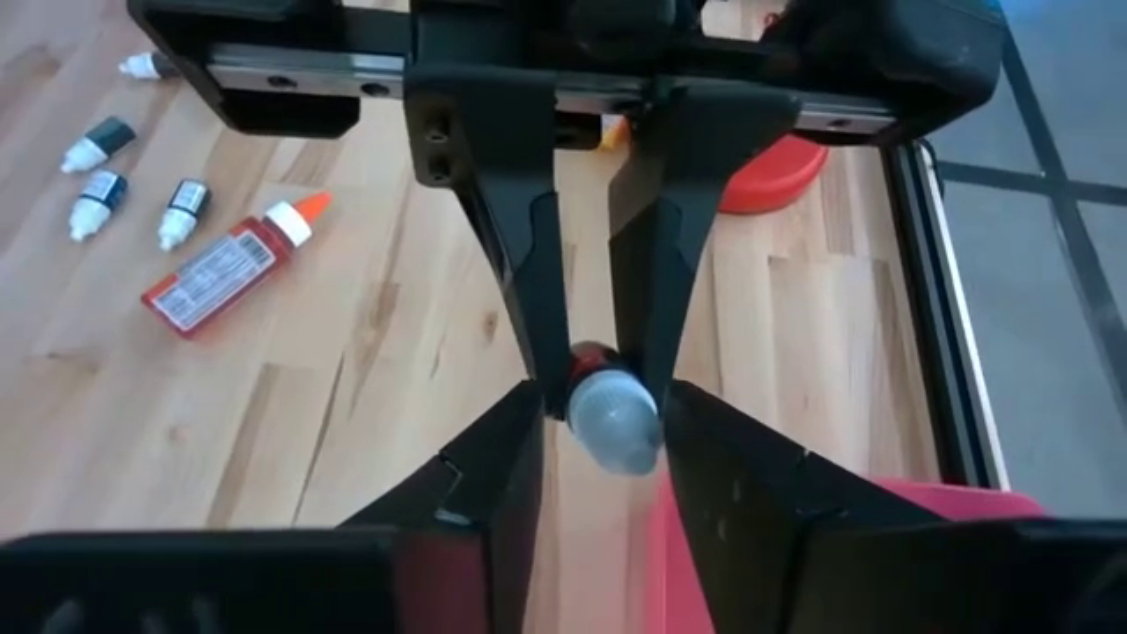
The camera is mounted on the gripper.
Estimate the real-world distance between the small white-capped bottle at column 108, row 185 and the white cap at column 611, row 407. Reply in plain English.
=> Straight-line distance, the small white-capped bottle at column 108, row 185 to the white cap at column 611, row 407: 15.8 inches.
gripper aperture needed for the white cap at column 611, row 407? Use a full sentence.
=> The estimated width of the white cap at column 611, row 407 is 0.8 inches.
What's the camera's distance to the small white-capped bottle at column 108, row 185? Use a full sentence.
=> In camera coordinates, the small white-capped bottle at column 108, row 185 has a depth of 14.2 inches.
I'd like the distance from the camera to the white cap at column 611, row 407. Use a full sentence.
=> The picture puts the white cap at column 611, row 407 at a depth of 4.4 inches.
